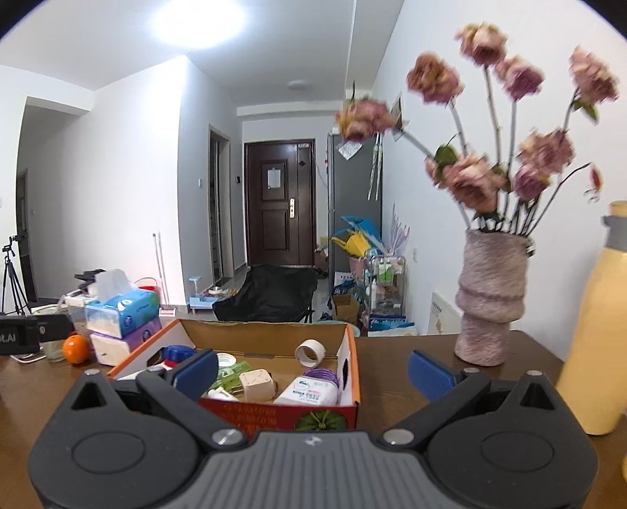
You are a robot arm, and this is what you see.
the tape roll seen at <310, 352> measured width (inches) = 2
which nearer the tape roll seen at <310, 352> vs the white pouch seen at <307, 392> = white pouch
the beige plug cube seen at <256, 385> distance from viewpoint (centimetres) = 37
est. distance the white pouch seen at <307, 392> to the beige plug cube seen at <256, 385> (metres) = 0.08
